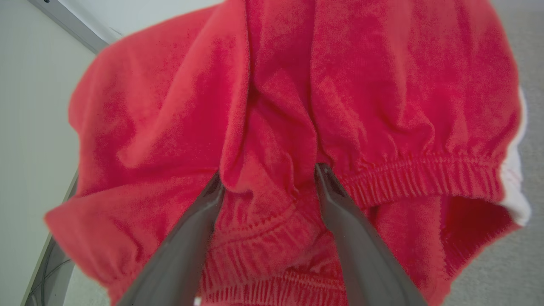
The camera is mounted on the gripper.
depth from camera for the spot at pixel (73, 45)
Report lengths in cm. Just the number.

50.2

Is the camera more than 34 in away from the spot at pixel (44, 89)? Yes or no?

no

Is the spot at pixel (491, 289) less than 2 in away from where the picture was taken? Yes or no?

no

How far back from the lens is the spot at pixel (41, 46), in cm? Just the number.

44.1

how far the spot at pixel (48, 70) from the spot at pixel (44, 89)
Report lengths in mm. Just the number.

47

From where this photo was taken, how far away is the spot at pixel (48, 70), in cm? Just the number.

46.1

